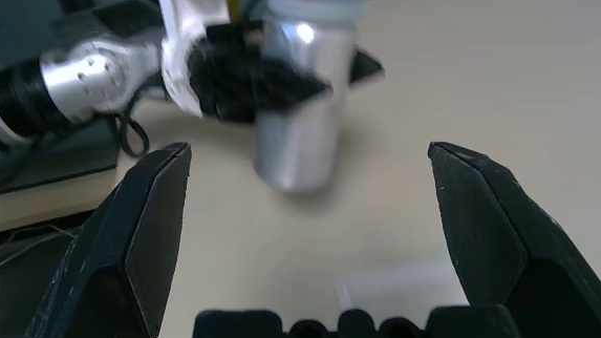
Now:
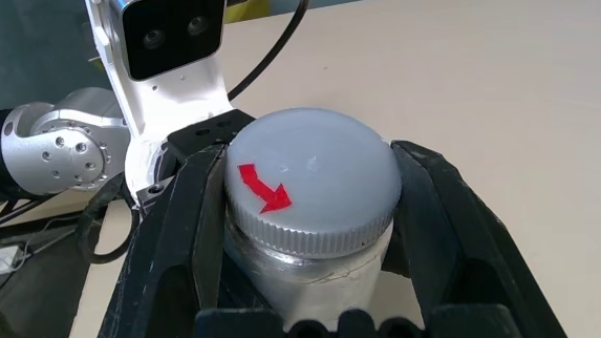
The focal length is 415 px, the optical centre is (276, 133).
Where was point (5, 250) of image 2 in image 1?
out of view
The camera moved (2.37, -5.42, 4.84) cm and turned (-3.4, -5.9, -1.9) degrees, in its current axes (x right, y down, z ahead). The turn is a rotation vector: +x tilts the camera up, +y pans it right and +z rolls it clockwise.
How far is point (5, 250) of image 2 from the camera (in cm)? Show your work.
In image 1: out of view, so can't triangulate
Estimated depth ≈ 89.4 cm
